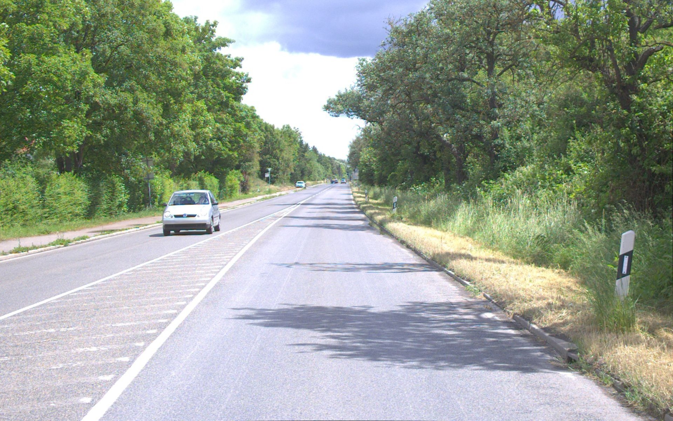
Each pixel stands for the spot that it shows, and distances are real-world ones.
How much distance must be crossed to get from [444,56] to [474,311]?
31.7 m

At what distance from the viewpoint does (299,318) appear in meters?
14.1

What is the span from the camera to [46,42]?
4400 centimetres

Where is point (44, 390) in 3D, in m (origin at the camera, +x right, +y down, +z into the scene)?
(-2.17, 1.37, 8.99)

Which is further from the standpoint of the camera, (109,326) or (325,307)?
(325,307)

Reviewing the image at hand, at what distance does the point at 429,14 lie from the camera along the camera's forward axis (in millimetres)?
44092

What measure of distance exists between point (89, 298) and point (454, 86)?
93.4 feet

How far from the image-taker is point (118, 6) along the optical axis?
53.3 m

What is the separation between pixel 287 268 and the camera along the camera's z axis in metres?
22.8

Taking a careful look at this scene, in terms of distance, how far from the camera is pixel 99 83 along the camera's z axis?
46.3m

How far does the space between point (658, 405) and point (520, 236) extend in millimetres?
17603

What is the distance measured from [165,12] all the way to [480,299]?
156 feet

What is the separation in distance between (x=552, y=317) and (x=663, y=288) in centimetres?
234

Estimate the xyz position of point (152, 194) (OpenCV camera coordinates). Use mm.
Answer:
(-10207, -663, 67515)

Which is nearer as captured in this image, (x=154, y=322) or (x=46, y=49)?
(x=154, y=322)

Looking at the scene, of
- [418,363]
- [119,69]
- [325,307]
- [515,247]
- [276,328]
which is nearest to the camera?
[418,363]

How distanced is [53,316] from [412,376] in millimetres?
5808

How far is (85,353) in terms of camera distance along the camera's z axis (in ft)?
35.8

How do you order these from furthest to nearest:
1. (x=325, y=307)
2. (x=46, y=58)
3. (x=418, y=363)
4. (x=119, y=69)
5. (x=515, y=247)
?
(x=119, y=69)
(x=46, y=58)
(x=515, y=247)
(x=325, y=307)
(x=418, y=363)

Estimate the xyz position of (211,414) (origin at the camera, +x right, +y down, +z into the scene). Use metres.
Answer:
(-0.84, 1.41, 8.20)

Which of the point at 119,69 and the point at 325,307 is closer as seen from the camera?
the point at 325,307

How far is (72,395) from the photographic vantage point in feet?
28.4

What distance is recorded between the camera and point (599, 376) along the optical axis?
9837 millimetres
